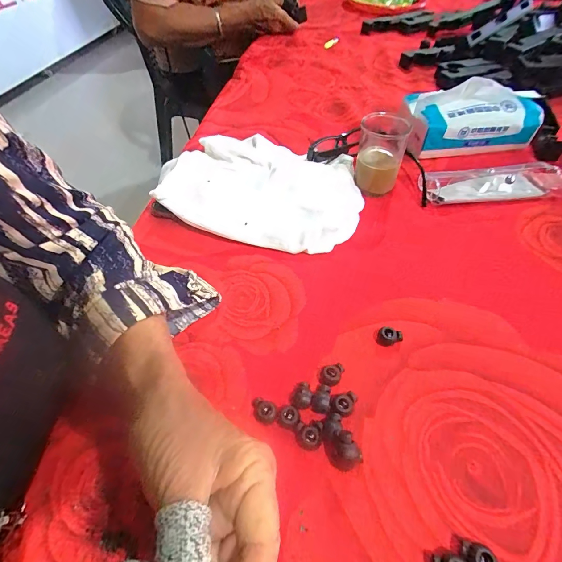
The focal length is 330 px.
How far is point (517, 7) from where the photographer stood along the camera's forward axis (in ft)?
1.935

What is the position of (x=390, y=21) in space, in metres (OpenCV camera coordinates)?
(0.247, -0.588, 0.733)

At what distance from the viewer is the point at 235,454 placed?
181 mm

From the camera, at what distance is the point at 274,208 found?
0.350 meters

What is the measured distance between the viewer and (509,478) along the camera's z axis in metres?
0.217

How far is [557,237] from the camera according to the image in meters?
0.339

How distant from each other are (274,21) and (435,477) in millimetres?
882

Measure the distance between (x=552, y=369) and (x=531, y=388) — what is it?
2.7 centimetres

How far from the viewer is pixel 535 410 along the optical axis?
0.241 meters

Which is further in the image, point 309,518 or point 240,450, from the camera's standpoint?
point 309,518

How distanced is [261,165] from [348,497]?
1.131 ft

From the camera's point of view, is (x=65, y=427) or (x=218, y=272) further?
(x=218, y=272)

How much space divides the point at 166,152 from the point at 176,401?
3.510 ft

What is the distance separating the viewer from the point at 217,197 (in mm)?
370

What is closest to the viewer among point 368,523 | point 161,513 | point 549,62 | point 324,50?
point 161,513

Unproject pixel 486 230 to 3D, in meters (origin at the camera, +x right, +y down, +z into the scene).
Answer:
(0.219, -0.054, 0.351)

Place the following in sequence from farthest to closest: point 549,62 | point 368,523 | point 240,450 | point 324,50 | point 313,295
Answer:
point 324,50 > point 549,62 > point 313,295 > point 368,523 > point 240,450

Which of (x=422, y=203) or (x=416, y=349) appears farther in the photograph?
(x=422, y=203)

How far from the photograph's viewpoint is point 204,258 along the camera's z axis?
0.344 m

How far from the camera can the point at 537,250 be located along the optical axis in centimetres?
32.9

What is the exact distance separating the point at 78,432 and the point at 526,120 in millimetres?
561

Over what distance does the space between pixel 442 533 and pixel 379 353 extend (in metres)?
0.117

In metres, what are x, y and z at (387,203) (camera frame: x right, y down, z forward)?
(0.126, -0.092, 0.390)
